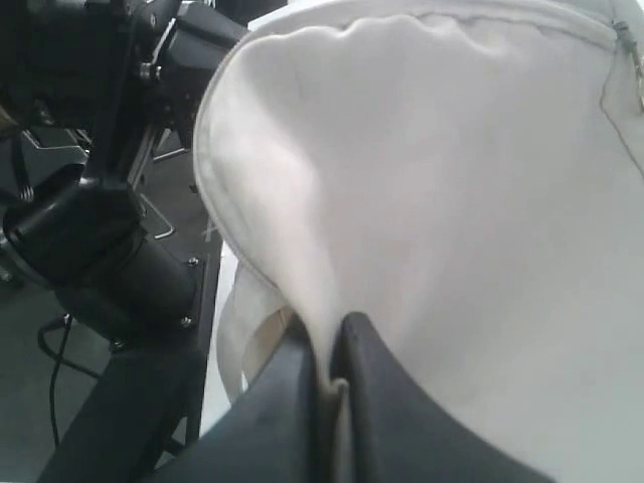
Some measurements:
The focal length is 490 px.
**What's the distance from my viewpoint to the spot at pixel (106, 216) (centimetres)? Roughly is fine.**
It's 44 centimetres away.

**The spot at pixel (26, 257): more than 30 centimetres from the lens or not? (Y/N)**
Y

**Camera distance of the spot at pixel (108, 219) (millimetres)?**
About 443 millimetres.

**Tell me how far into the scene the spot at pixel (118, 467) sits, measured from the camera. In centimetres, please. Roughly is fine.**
The spot at pixel (118, 467) sits about 42 centimetres away.

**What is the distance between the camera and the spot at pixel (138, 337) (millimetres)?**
Roughly 499 millimetres from the viewpoint.

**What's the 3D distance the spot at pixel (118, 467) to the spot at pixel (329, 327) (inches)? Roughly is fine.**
About 16 inches apart.

